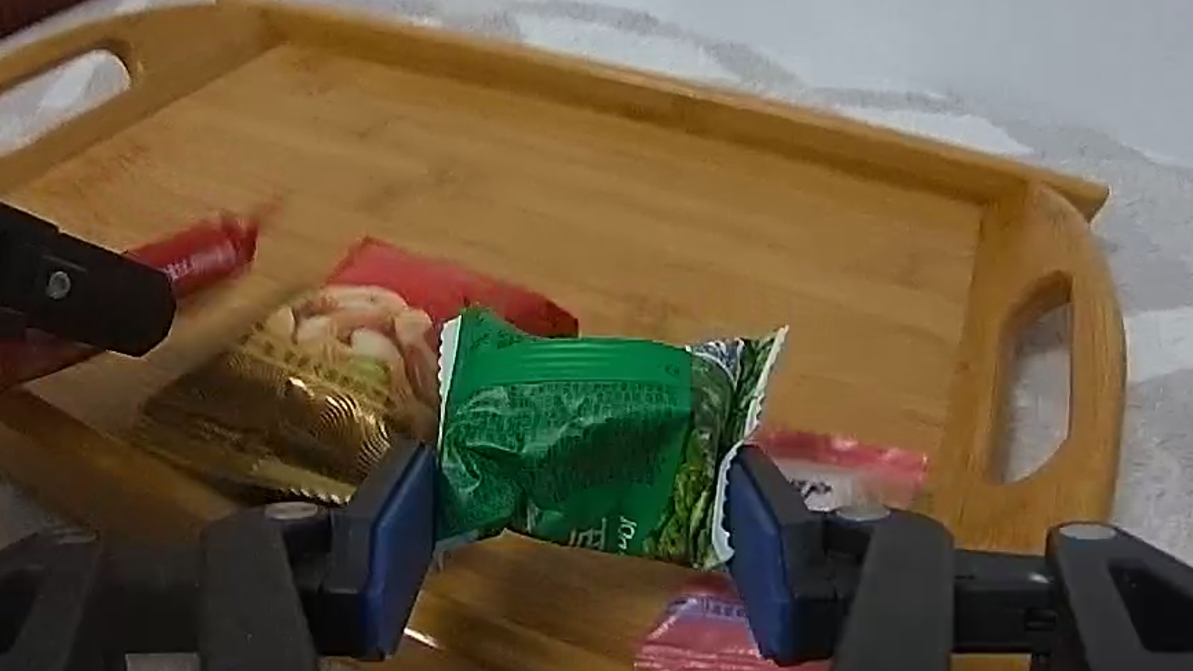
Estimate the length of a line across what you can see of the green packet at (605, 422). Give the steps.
Real size ≈ 3.1 cm
Opposite edges: (596, 549), (612, 339)
Size in the image = √((612 − 596)² + (549 − 339)²) = 211 px
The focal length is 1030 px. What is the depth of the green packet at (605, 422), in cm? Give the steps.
Depth = focal length × real size ÷ size in the image = 1030 × 3.1 ÷ 211 = 15.1 cm
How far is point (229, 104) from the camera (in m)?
0.38
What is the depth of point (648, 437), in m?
0.14
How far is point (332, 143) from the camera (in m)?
0.35
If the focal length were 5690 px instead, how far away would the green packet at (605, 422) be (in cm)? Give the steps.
Depth = focal length × real size ÷ size in the image = 5690 × 3.1 ÷ 211 = 83.6 cm
